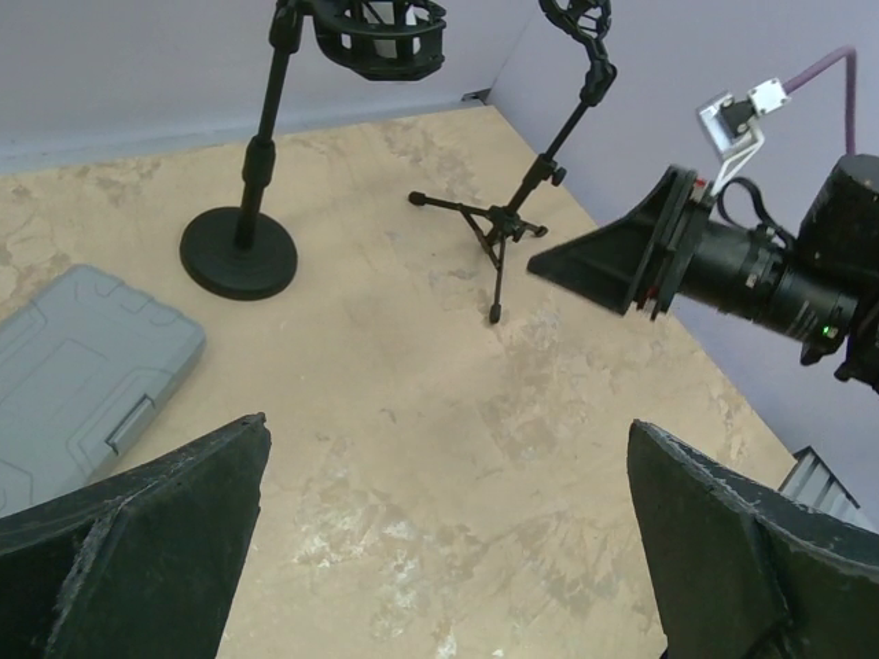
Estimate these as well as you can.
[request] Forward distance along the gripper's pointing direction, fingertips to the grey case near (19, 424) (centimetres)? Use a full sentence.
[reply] For the fingertips to be even with the grey case near (19, 424), the arm must advance 13.3 centimetres.
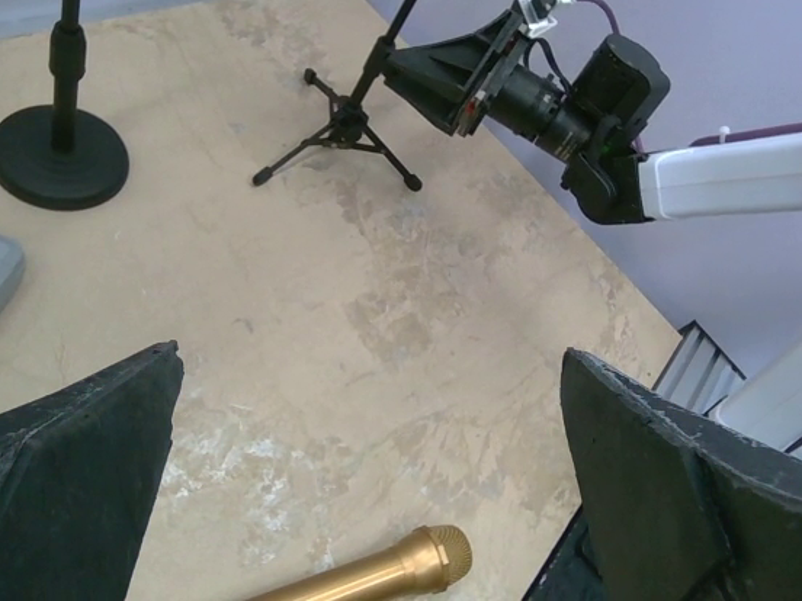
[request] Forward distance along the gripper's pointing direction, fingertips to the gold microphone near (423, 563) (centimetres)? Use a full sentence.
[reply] For the fingertips to be even with the gold microphone near (423, 563), the arm must advance 5.8 centimetres.
